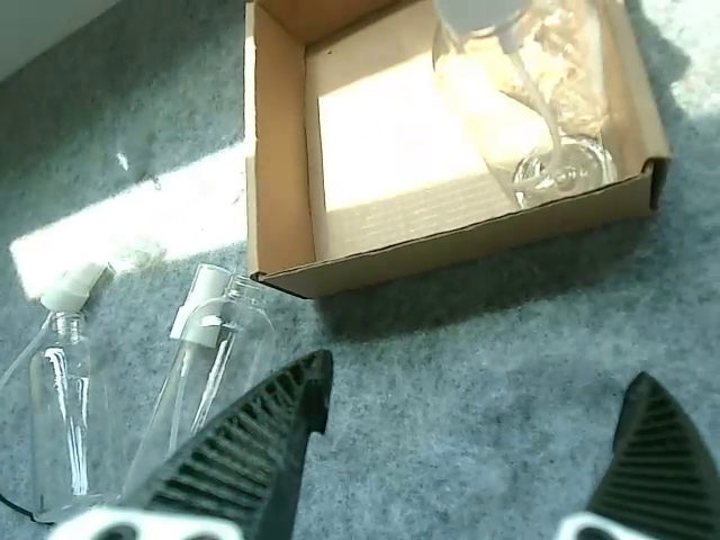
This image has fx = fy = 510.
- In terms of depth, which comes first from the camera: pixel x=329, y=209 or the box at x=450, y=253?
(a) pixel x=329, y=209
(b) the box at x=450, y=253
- (b) the box at x=450, y=253
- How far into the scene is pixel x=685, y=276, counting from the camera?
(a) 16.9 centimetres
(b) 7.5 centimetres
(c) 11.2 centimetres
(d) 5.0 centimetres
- (a) 16.9 centimetres
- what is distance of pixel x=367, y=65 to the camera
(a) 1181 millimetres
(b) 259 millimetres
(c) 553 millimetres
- (b) 259 millimetres
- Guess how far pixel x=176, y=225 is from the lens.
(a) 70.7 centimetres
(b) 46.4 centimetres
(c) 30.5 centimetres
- (c) 30.5 centimetres
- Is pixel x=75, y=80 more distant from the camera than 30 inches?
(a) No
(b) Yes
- (a) No
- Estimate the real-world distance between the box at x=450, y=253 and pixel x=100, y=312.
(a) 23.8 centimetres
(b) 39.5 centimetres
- (a) 23.8 centimetres
